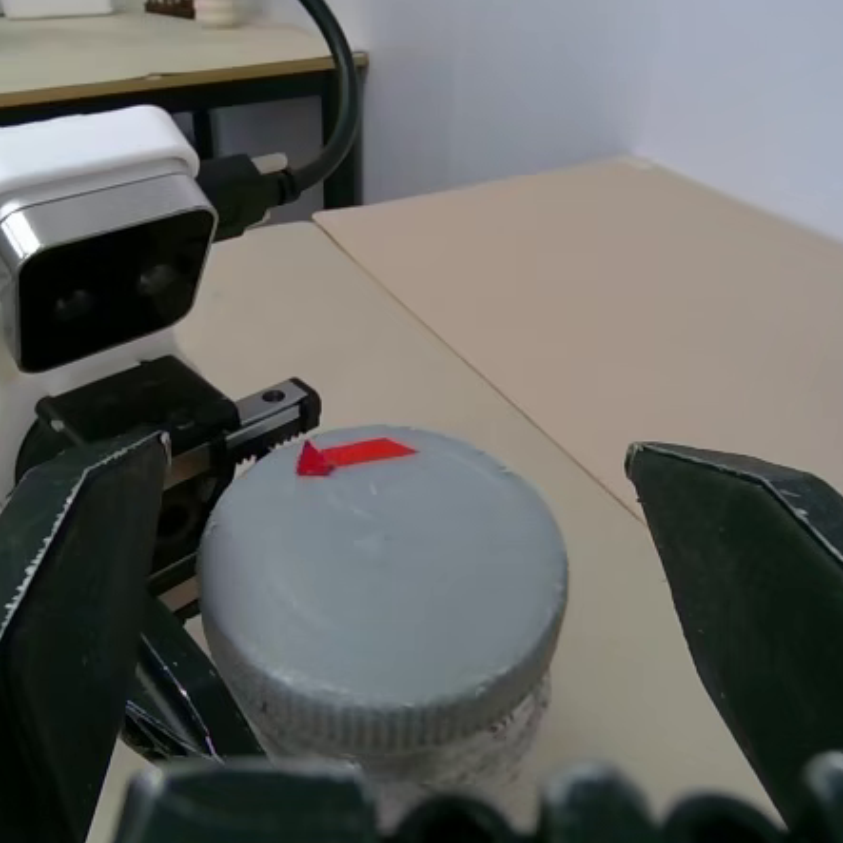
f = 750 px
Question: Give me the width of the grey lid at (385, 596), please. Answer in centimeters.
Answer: 4.5 centimeters.

